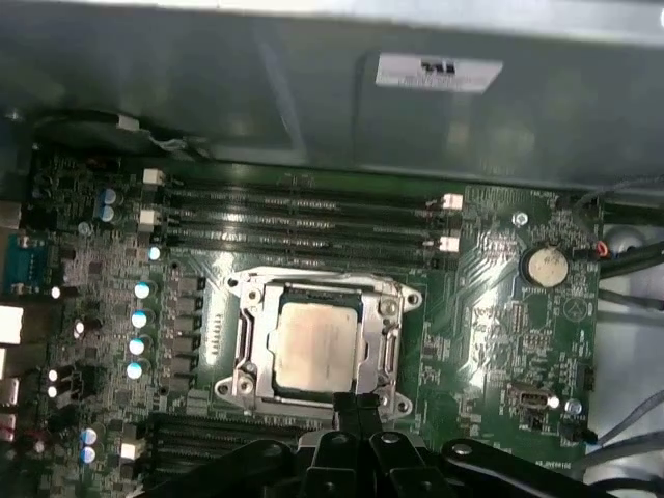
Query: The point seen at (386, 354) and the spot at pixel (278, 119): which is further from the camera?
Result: point seen at (386, 354)
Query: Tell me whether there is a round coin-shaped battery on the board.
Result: Yes, there is.
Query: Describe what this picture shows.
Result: A black gripper reaches over a green circuit board with a processor in a metal socket frame, mounted inside a grey metal case.
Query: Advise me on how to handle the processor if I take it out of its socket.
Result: Hold it by its edges and avoid touching the contacts on its underside.
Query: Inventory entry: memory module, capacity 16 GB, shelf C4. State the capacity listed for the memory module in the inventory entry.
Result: The listed capacity is 16 GB.
